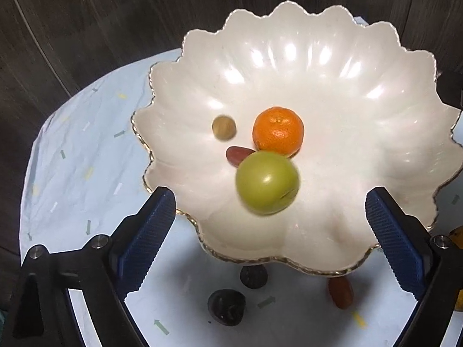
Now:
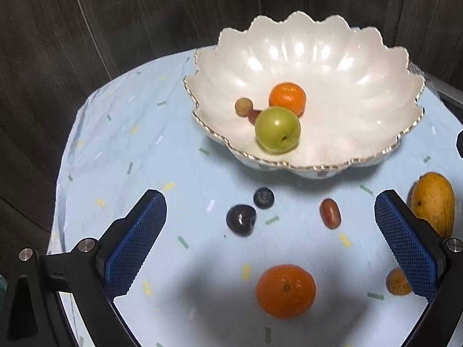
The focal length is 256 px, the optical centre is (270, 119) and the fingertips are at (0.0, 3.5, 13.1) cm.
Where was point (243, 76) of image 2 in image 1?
[218, 94]
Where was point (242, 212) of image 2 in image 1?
[227, 301]
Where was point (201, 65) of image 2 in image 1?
[159, 88]
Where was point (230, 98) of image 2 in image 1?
[201, 127]
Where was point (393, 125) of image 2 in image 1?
[422, 164]
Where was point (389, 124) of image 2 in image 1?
[416, 161]
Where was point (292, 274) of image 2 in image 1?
out of view
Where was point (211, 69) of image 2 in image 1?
[173, 90]
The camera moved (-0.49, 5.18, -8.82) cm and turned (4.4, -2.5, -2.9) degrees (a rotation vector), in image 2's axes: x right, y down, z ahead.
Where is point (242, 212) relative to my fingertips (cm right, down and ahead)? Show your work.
Same point in image 1: (227, 301)
Lens distortion: too large to triangulate
Estimated depth ≈ 21.9 cm
Right of the camera ≈ -2.5 cm
Down from the camera ≈ 8.5 cm
From the fingertips = (right, down, depth) - fingertips = (-2.5, 8.5, 21.9) - (0.0, 3.5, 13.1) = (-2.5, 5.0, 8.8) cm
Between the fingers? no
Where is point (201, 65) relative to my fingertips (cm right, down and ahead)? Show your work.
Same point in image 1: (159, 88)
Lens distortion: small
With the camera's turn undone = (159, 88) rotated by (-4.4, 2.5, 2.9) degrees = (174, 103)
Disparity in y = 103 - 65 = 38 px
Pixels from centre = 103 - 119 = -16 px
Depth = (focal length × move down - pixels from centre × move ahead) / disparity = (256 × 5.18 - (-16) × (-8.82)) / 38 = (1326.08 - 141.12) / 38 = 1184.96 / 38 = 31.2 cm
Right of the camera ≈ -8.7 cm
Down from the camera ≈ -6.9 cm
From the fingertips = (right, down, depth) - fingertips = (-8.7, -6.9, 31.2) - (0.0, 3.5, 13.1) = (-8.7, -10.4, 18.1) cm
Between the fingers? no
